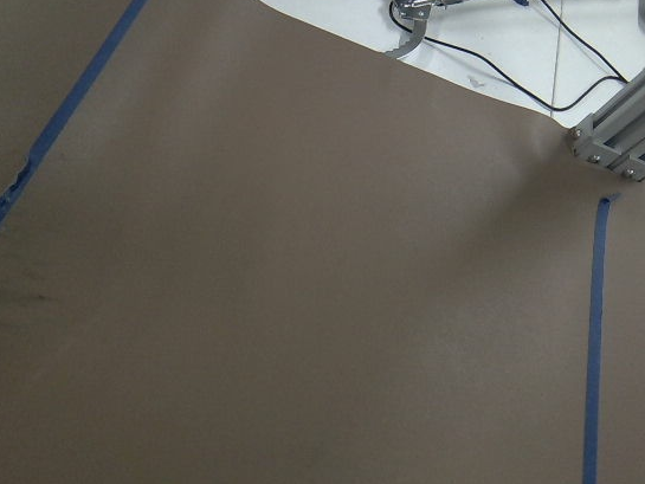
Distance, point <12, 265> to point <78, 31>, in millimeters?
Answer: About 181 millimeters, straight-line.
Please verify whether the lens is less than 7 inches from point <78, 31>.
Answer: no
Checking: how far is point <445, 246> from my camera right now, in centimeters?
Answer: The depth is 39.4 centimeters.
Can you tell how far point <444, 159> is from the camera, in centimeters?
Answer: Close to 42.6 centimeters.
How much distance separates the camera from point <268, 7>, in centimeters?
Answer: About 44.4 centimeters from the camera.
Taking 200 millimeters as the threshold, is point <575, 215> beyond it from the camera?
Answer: yes
